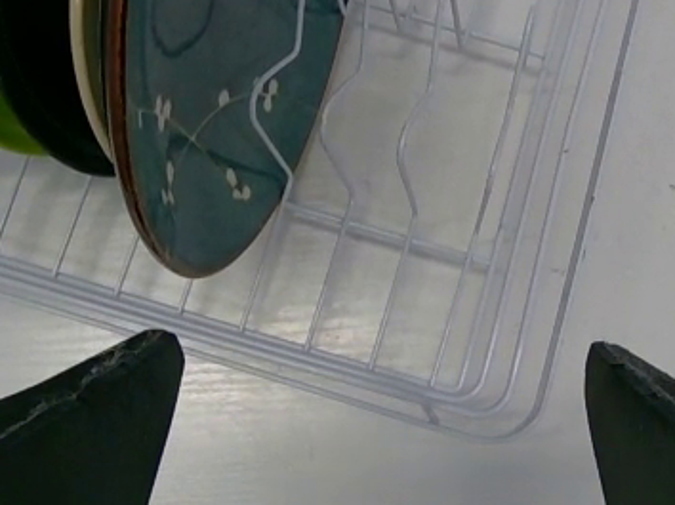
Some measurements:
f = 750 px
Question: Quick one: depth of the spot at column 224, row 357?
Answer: Depth: 36.3 centimetres.

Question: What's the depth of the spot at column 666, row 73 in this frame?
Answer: About 38.8 centimetres.

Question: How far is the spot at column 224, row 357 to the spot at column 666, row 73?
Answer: I get 27.4 centimetres.

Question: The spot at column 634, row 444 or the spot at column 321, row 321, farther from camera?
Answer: The spot at column 321, row 321 is the more distant one.

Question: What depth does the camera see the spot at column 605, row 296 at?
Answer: That's 36.6 centimetres.

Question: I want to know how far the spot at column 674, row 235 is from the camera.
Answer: That's 37.2 centimetres.

